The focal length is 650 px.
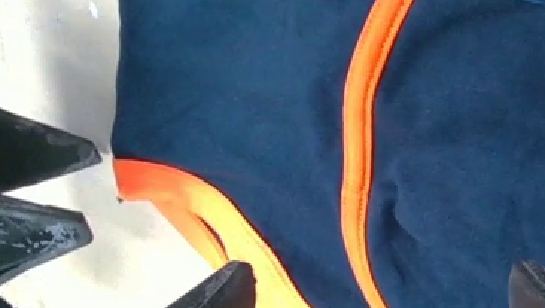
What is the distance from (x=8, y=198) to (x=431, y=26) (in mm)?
179

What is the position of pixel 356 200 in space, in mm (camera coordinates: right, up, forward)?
(29, -16, 221)

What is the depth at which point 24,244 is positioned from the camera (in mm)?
272

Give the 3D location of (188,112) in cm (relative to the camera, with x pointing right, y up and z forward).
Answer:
(-3.2, 1.6, 27.3)

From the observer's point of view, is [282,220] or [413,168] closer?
[413,168]

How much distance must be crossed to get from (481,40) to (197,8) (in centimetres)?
11.3

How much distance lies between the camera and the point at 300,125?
0.228 metres

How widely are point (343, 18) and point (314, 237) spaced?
8.9 centimetres

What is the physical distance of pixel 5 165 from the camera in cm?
32.9

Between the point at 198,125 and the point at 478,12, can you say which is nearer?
the point at 478,12

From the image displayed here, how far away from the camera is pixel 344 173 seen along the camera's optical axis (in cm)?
22.0

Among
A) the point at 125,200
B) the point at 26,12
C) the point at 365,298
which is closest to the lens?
the point at 365,298

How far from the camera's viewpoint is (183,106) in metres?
0.274

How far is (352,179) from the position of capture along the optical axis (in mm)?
219

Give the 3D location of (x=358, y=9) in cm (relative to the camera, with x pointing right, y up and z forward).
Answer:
(2.5, 4.1, 18.7)

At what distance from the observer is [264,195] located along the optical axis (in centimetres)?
25.9

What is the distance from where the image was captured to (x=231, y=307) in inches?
4.94

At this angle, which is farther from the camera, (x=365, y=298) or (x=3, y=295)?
(x=3, y=295)

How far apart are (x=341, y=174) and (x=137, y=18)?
10.5 centimetres

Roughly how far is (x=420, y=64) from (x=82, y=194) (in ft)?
0.802

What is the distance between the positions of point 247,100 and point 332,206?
0.165ft

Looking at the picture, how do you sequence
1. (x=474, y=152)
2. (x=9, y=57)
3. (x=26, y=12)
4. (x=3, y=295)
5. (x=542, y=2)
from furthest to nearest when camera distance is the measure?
(x=3, y=295)
(x=9, y=57)
(x=26, y=12)
(x=474, y=152)
(x=542, y=2)

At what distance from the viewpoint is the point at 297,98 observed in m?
0.222
